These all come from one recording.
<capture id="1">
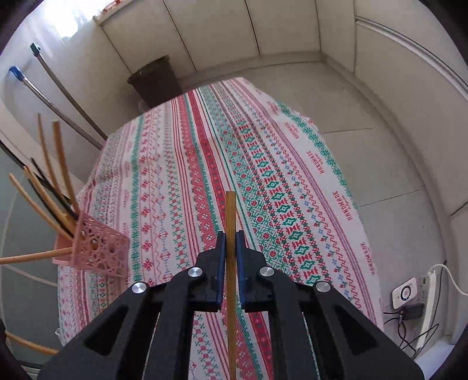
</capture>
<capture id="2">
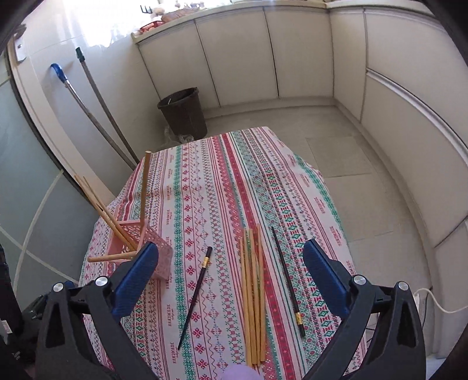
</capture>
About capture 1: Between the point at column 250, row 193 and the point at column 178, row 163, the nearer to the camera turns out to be the point at column 250, row 193.
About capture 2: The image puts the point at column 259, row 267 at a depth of 27.1 cm.
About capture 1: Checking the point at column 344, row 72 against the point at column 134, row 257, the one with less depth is the point at column 134, row 257.
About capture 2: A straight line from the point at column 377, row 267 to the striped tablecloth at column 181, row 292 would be 57.7 cm long.
